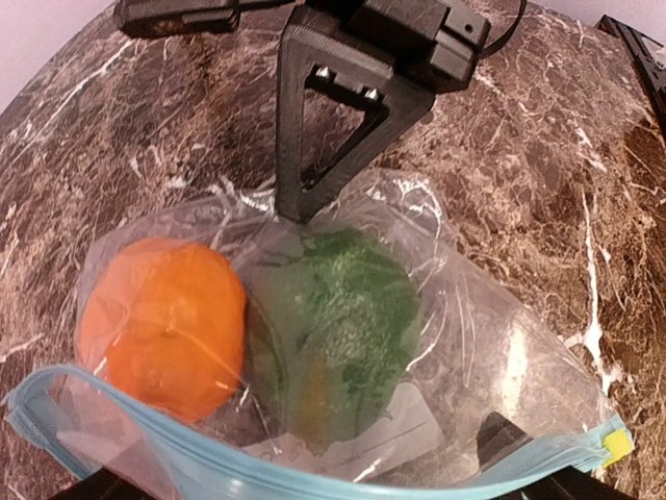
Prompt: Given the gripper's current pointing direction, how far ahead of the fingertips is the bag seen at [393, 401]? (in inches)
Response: about 1.8 inches

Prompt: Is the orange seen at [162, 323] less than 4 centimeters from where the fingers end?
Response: no

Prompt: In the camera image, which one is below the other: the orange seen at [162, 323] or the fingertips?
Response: the fingertips

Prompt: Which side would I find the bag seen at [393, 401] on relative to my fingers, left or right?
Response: right

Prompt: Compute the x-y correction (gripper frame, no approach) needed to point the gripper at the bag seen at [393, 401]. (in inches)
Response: 1.1 inches to the right, 1.4 inches down

